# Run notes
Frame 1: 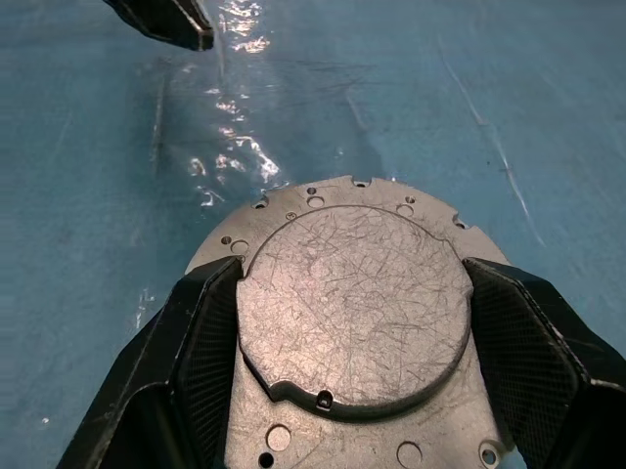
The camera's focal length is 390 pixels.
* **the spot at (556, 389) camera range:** 63 mm
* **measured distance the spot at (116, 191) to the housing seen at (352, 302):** 125 mm
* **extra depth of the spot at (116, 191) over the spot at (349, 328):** 81 mm
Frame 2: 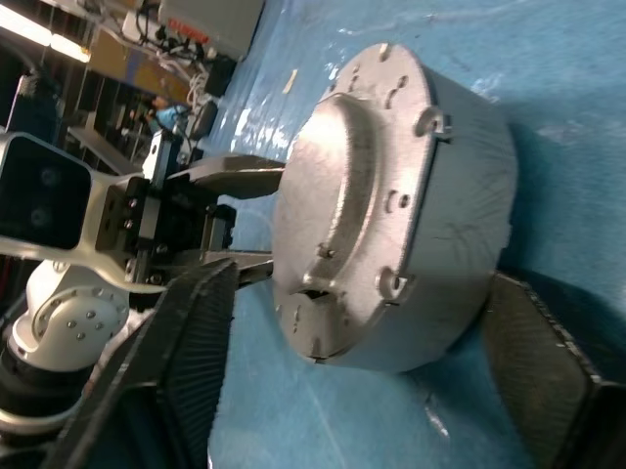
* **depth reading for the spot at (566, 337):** 63 mm
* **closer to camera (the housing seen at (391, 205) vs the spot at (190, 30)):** The housing seen at (391, 205)
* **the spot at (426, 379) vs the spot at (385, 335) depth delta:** 24 mm
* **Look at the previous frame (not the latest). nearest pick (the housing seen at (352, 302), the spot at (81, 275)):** The housing seen at (352, 302)
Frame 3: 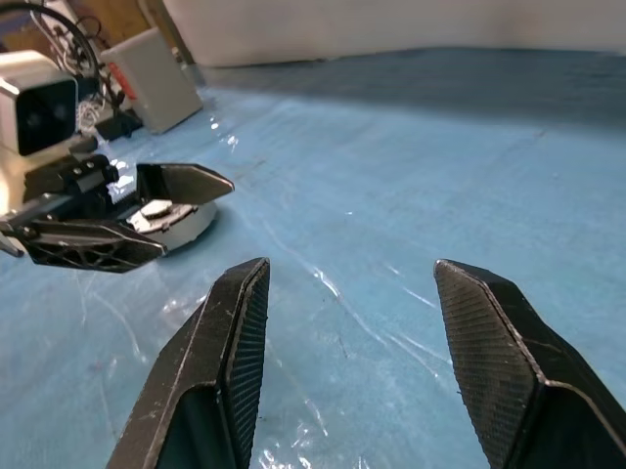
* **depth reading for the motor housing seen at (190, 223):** 390 mm
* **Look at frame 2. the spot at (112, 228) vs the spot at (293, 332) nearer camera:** The spot at (293, 332)
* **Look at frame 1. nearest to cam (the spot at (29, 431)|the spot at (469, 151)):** The spot at (29, 431)
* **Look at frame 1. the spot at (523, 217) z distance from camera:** 174 mm
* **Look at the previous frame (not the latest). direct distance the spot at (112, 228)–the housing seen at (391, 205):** 150 mm
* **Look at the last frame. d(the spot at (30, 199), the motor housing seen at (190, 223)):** 177 mm
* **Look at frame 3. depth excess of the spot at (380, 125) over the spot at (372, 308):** 222 mm
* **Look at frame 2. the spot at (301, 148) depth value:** 124 mm
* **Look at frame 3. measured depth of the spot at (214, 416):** 63 mm
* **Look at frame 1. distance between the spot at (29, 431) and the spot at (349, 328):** 99 mm
